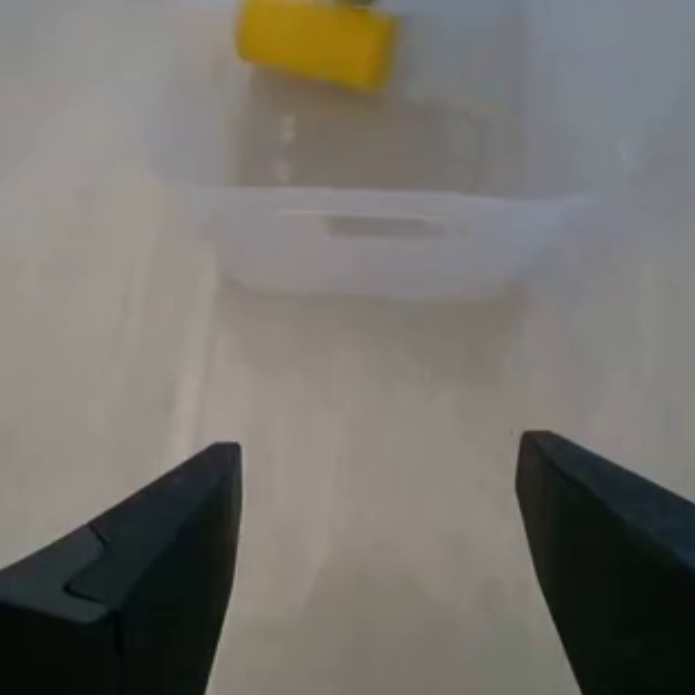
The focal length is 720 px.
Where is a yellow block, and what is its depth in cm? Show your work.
Pixel: (309, 36)
Edges: (239, 18), (390, 55)
Apparent span = sqrt((390 - 239)^2 + (55 - 18)^2) = 155 px
Actual span: about 6.2 cm
Distance from the camera = focal length * actual span / apparent span = 720 * 6.2 / 155 = 28.8 cm
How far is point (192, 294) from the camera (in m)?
0.279
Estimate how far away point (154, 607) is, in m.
0.064
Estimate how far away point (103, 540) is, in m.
0.070
